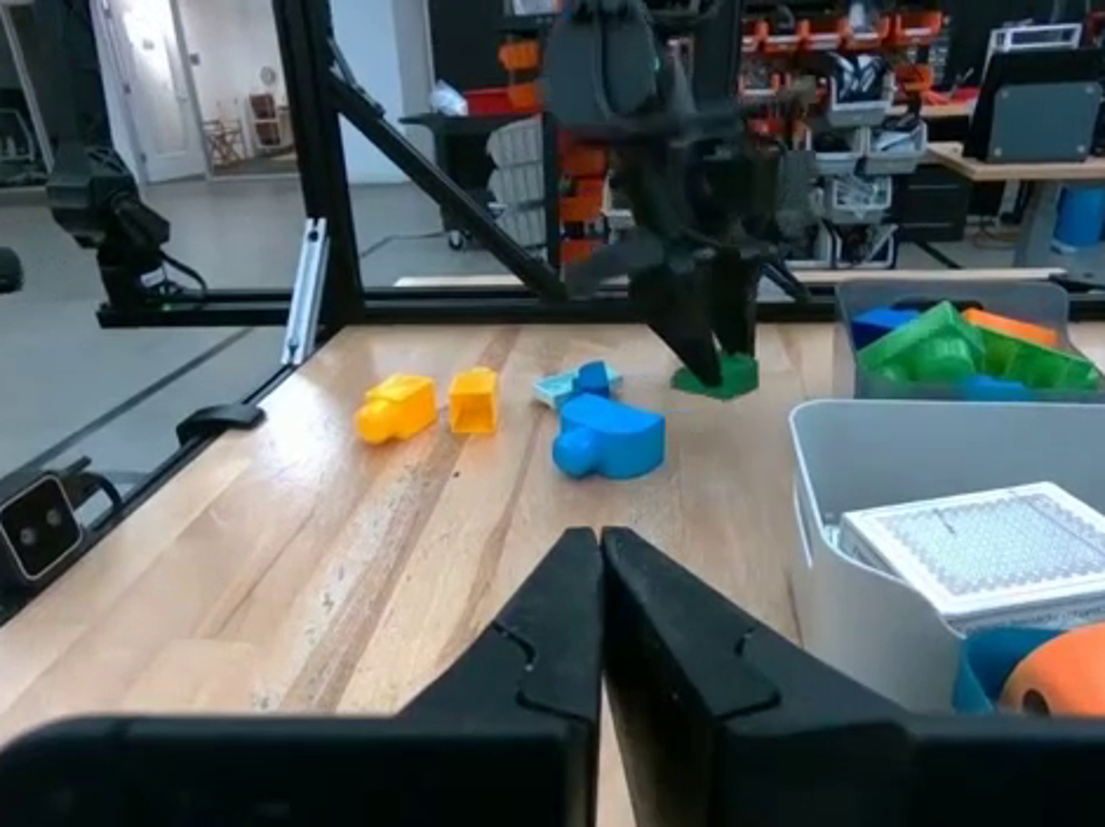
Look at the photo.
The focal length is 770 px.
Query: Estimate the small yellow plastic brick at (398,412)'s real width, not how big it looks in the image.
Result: Maybe 0.054 m.
